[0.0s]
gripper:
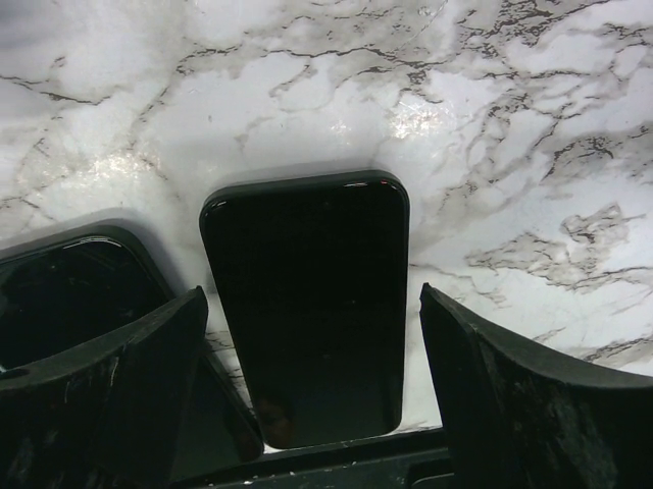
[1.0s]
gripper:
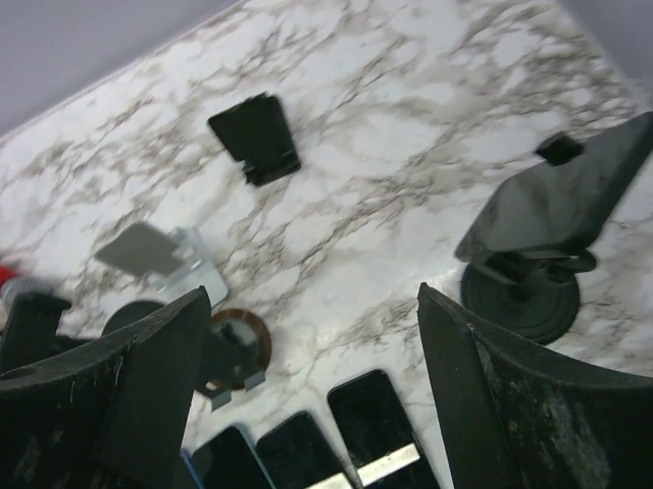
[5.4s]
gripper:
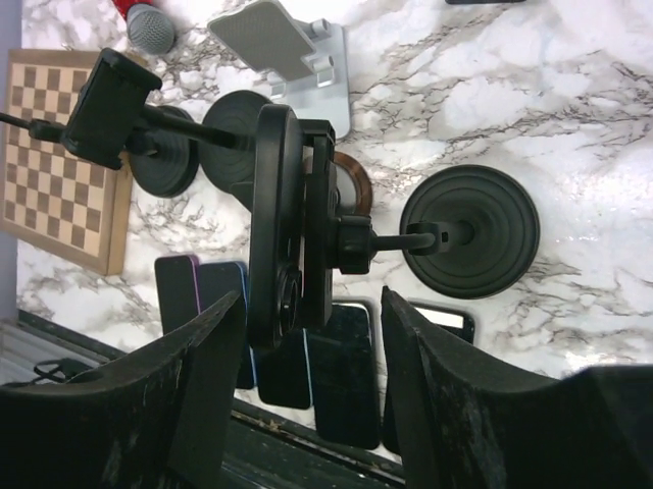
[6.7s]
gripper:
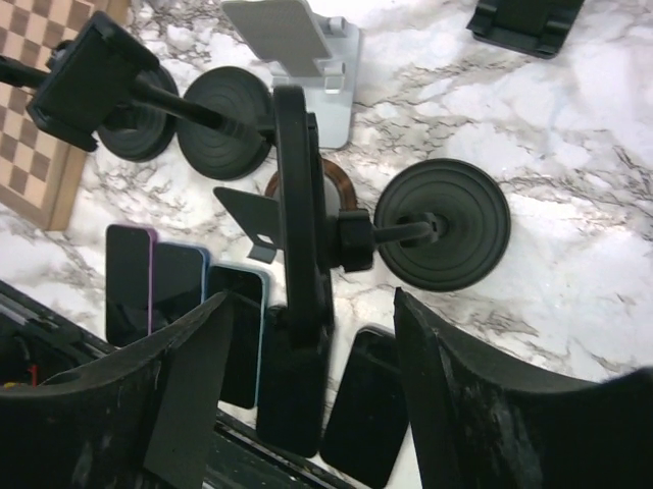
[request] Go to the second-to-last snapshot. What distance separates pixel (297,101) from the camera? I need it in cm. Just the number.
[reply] 40.1
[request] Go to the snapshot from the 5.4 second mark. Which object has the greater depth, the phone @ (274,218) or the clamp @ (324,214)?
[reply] clamp
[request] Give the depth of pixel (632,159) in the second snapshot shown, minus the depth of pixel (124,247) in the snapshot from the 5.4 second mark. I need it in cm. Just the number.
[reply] -38.7
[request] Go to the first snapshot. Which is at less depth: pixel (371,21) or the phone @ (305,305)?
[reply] pixel (371,21)
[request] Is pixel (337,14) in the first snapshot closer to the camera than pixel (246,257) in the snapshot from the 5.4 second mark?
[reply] yes
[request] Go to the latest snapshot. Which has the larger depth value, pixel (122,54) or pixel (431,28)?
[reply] pixel (431,28)
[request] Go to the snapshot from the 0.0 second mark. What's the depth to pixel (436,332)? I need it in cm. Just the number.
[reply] 12.7
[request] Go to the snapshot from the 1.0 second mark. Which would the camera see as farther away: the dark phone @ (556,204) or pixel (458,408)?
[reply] dark phone @ (556,204)
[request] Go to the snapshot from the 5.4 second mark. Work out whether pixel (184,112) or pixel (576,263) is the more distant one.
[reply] pixel (184,112)
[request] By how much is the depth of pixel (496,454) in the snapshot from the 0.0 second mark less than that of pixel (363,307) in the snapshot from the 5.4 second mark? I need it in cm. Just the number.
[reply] 29.7
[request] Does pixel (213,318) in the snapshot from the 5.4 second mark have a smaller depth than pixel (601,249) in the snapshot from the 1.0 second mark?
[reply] yes
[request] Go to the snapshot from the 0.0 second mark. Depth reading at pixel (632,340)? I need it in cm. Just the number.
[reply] 20.8
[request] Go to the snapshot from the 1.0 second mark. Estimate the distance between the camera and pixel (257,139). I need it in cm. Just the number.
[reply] 45.7
